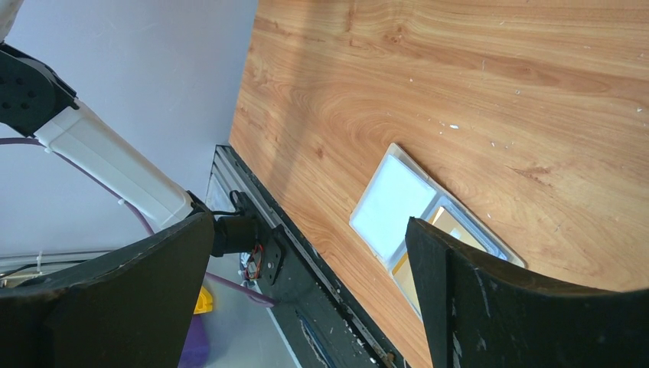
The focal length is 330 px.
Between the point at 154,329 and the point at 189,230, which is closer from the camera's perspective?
the point at 154,329

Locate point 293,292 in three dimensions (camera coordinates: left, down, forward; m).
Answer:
(0.040, 0.159, 0.474)

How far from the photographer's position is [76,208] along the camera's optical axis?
0.691 metres

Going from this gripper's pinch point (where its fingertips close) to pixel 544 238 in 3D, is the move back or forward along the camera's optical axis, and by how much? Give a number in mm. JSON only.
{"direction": "forward", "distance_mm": 69}

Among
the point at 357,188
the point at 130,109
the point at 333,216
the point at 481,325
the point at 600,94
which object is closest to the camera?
the point at 481,325

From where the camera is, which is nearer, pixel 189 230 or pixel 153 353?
pixel 153 353

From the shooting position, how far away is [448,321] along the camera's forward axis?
101mm

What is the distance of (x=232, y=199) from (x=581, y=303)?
2.048 feet

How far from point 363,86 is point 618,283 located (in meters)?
0.280

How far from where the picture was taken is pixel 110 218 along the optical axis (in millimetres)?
736

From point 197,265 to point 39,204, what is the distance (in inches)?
28.85

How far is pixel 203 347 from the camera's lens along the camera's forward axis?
77.2cm

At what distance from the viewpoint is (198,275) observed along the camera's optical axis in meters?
0.133

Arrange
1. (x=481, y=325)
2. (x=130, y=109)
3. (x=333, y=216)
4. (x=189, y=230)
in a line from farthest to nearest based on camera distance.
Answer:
(x=130, y=109), (x=333, y=216), (x=189, y=230), (x=481, y=325)

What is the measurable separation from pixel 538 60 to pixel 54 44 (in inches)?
27.85

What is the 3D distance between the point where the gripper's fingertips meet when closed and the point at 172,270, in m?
0.060

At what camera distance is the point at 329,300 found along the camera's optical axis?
409mm

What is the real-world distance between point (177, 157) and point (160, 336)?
2.357ft

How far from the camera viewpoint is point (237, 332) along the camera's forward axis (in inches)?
25.21

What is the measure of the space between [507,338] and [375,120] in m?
0.304

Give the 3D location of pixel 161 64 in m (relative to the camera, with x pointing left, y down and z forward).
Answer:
(0.317, -0.235, 0.649)

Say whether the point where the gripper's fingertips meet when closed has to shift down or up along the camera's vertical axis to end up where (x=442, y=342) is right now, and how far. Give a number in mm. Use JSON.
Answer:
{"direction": "down", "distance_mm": 34}

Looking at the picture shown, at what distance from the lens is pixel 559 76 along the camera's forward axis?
0.704ft

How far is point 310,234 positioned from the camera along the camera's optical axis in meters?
0.451

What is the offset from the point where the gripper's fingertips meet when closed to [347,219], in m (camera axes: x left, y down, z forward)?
(-0.036, 0.026, 0.239)

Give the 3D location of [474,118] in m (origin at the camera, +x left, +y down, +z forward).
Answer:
(-0.123, -0.051, 0.262)

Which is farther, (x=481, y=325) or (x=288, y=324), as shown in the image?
(x=288, y=324)
